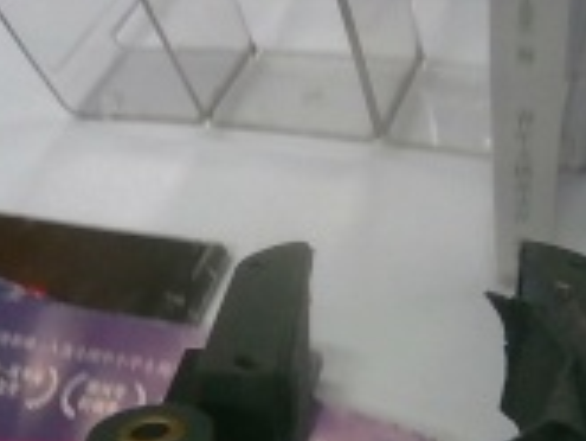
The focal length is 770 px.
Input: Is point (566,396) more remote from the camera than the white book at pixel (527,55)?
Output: No
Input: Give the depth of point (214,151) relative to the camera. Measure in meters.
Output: That's 0.318 m.
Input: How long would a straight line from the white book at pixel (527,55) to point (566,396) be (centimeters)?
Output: Approximately 10.5 cm.
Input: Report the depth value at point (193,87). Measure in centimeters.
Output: 32.7 cm from the camera.
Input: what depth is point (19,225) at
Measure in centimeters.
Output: Looks like 32.0 cm.
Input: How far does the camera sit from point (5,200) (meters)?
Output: The camera is 0.340 m from point (5,200).
